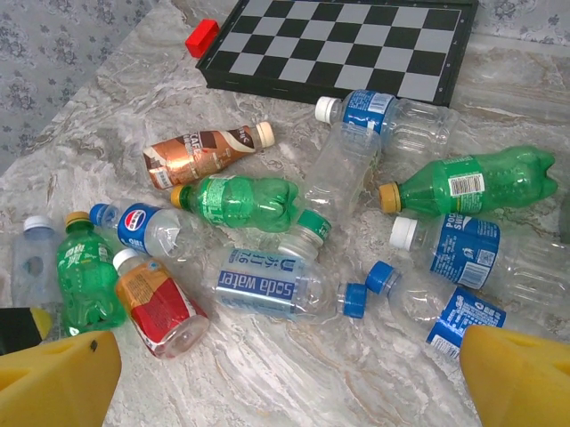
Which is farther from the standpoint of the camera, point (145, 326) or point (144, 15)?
point (144, 15)

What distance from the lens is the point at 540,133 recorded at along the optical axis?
39.5cm

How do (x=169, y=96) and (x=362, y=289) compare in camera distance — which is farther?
(x=169, y=96)

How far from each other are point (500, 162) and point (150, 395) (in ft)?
1.382

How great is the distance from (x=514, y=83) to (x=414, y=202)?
23.4 cm

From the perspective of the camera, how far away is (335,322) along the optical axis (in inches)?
13.89

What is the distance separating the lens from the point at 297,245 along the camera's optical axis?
0.349 metres

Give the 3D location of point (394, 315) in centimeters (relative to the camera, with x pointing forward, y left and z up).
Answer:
(31.9, -9.9, -9.3)

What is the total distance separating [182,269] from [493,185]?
1.134 feet

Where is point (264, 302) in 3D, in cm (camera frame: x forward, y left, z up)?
(32.3, 2.0, -8.3)

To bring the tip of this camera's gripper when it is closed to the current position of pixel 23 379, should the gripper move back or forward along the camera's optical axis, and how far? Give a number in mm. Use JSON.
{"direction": "back", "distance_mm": 27}

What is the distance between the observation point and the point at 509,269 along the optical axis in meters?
0.287

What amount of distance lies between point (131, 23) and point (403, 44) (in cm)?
58.1

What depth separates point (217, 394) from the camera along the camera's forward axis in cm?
34.6

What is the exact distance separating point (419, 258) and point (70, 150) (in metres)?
0.542

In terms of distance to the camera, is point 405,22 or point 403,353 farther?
point 405,22

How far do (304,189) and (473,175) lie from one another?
0.536 ft

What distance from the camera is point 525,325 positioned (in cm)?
31.2

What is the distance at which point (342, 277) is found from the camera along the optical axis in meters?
0.372

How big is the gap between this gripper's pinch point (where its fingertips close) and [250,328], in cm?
29.1

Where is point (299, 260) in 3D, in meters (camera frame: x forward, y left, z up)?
(0.337, -0.013, -0.045)

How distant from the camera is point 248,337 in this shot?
365mm

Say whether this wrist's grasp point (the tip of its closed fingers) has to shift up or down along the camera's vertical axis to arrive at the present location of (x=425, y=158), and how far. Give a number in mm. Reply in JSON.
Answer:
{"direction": "up", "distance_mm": 96}

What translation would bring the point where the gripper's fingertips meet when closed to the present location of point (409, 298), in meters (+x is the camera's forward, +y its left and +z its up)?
(0.208, -0.106, -0.038)

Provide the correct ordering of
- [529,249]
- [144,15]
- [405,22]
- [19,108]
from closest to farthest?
1. [529,249]
2. [405,22]
3. [19,108]
4. [144,15]

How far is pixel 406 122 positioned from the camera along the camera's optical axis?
0.374 metres

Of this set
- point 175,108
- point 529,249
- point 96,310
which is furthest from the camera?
point 175,108
